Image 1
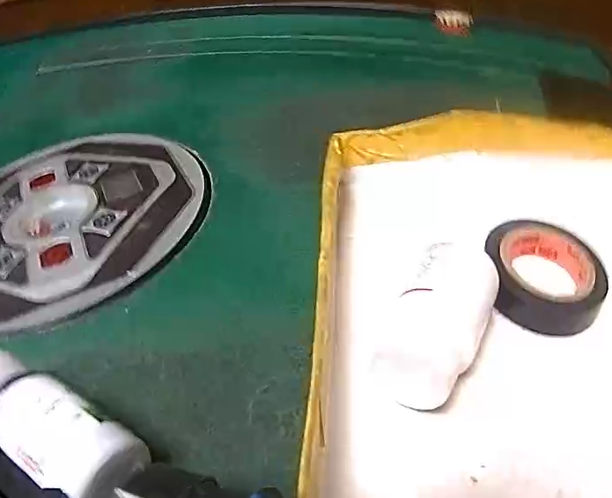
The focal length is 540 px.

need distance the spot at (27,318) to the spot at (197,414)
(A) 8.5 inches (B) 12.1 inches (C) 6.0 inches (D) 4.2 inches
(D)

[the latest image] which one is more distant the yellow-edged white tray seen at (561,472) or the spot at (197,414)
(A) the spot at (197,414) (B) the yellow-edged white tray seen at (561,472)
(A)

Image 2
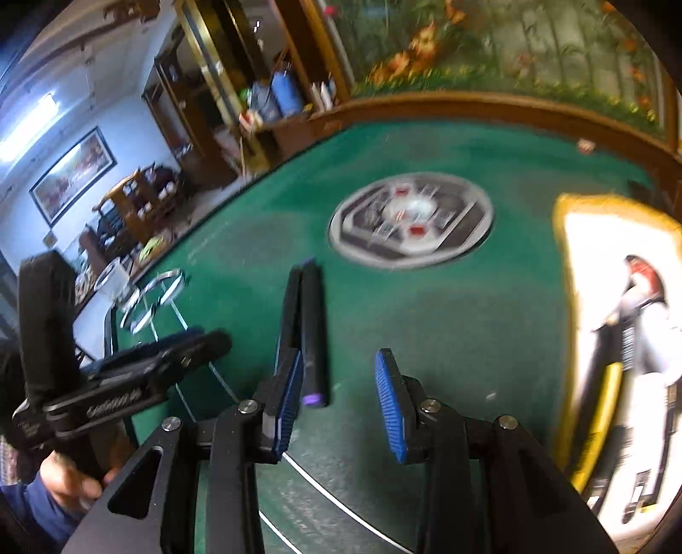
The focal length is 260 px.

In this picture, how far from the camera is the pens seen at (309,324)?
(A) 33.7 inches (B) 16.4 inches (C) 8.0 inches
(C)

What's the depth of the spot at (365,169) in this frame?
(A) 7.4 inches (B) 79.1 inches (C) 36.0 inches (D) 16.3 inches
(D)

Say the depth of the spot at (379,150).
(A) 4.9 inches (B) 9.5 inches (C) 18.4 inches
(C)

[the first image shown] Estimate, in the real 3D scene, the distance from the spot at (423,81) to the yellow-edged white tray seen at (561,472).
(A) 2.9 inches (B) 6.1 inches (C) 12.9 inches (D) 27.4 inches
(C)

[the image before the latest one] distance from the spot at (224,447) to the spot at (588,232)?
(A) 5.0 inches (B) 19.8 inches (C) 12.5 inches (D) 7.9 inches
(D)

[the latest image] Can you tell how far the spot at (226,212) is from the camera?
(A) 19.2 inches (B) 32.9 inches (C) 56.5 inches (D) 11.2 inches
(A)

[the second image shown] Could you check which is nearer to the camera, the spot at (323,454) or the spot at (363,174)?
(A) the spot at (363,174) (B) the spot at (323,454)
(B)

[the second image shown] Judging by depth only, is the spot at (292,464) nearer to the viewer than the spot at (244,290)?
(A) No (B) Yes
(B)

